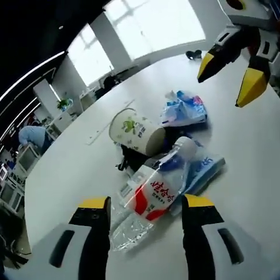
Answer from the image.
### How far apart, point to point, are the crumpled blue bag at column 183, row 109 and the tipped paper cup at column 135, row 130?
Roughly 3.9 inches.

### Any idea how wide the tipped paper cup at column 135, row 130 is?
I'd estimate 2.3 inches.

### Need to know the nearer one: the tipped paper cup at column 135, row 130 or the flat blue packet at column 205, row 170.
The flat blue packet is nearer.

